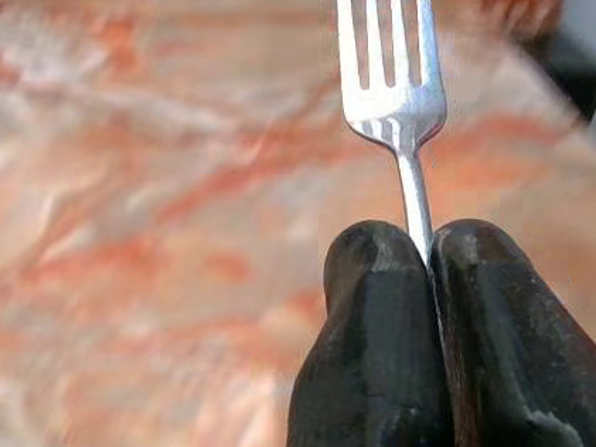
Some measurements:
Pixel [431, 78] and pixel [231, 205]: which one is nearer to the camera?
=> The closer one is pixel [431, 78].
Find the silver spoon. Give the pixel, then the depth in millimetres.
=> I don't see the silver spoon anywhere in the frame.
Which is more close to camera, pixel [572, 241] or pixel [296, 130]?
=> The closer one is pixel [572, 241].
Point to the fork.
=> [397, 106]
